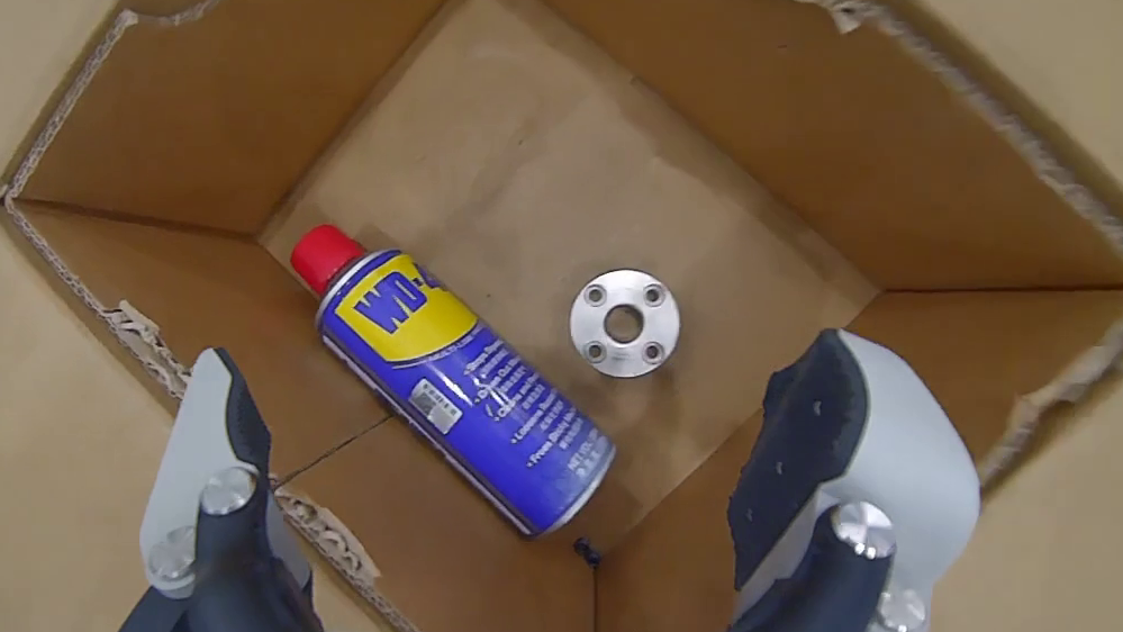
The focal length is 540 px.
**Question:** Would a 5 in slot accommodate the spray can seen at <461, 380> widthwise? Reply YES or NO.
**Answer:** YES.

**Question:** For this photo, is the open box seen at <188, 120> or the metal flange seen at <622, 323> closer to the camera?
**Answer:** The open box.

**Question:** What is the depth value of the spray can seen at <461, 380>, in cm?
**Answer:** 25.6 cm.

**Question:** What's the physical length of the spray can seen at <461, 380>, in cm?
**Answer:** 20.0 cm.

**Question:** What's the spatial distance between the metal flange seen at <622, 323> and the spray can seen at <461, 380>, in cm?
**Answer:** 9.5 cm.

